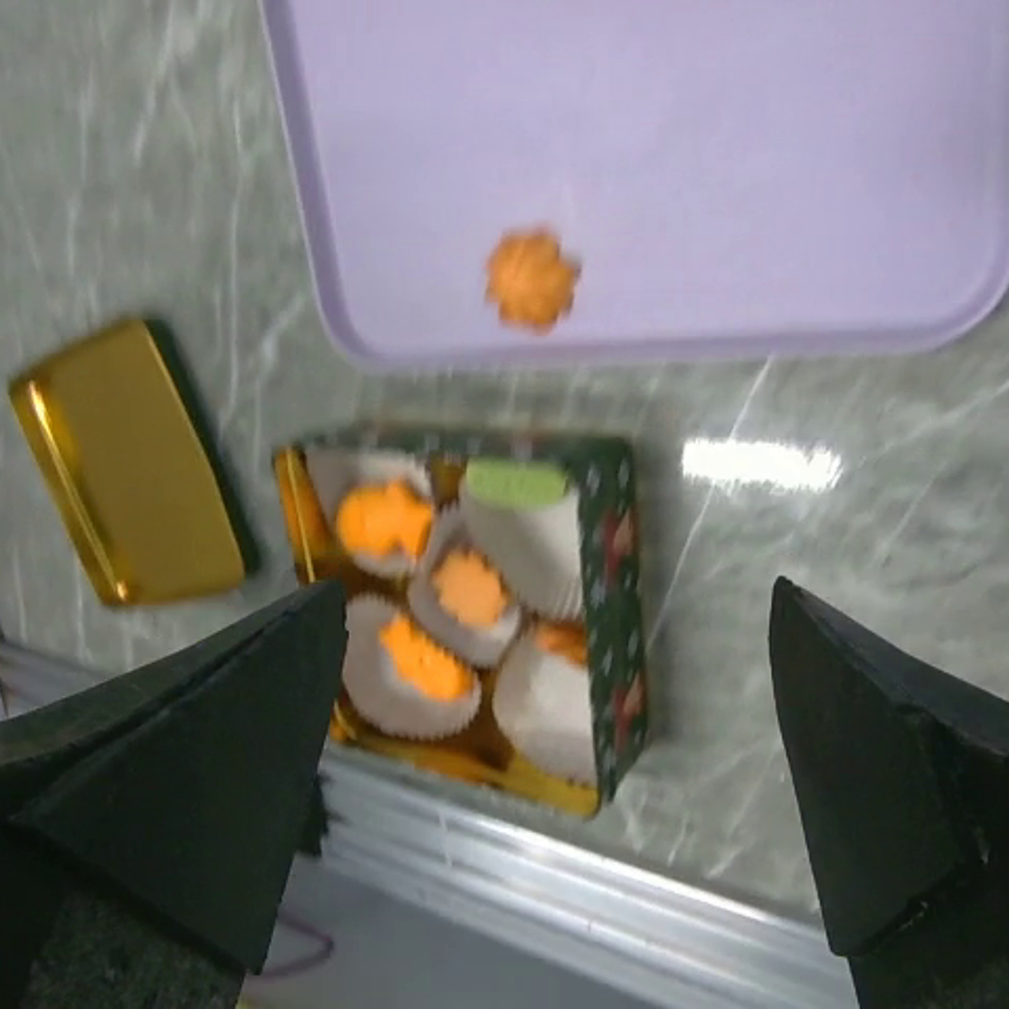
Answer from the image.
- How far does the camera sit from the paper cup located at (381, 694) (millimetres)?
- 455 mm
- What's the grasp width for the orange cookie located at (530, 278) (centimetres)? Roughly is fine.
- 4 cm
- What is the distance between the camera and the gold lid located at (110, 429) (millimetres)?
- 540 mm
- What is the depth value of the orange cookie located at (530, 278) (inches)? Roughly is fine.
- 14 in
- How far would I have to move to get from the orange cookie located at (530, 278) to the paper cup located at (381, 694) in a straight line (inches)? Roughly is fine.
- 10 in
